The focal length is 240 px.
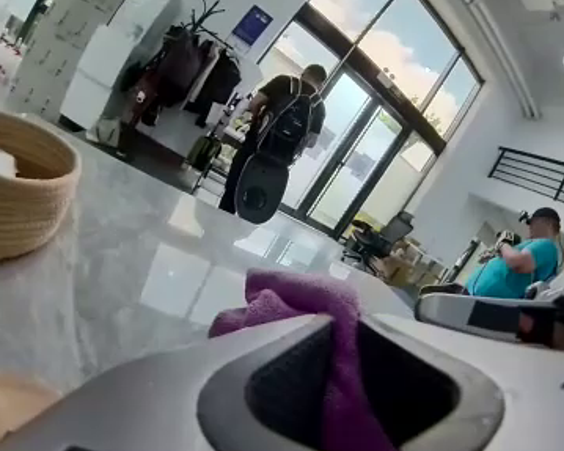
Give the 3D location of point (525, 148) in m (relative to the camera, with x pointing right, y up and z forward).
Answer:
(4.892, 1.497, 3.056)

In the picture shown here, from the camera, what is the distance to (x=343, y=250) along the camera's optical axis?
11.873 feet

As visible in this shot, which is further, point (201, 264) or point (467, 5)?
point (467, 5)

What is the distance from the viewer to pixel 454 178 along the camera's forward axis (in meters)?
3.693

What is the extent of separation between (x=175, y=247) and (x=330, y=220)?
3.682 m

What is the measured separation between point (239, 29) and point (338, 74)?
1.524 metres

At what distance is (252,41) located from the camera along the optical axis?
2405mm

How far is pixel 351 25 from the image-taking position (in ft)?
8.630

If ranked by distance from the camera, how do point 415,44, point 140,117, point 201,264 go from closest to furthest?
point 201,264 < point 140,117 < point 415,44

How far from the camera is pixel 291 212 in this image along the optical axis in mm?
3752

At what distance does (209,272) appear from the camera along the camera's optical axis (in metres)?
0.395

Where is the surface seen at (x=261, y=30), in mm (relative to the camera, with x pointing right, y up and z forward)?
(-364, 2319, 2362)

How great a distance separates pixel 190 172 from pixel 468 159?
4850 millimetres

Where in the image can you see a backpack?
(280,148)

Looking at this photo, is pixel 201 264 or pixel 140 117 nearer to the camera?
pixel 201 264

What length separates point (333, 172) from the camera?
3569 millimetres

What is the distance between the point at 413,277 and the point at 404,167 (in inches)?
79.69

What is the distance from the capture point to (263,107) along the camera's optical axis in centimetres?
148.5
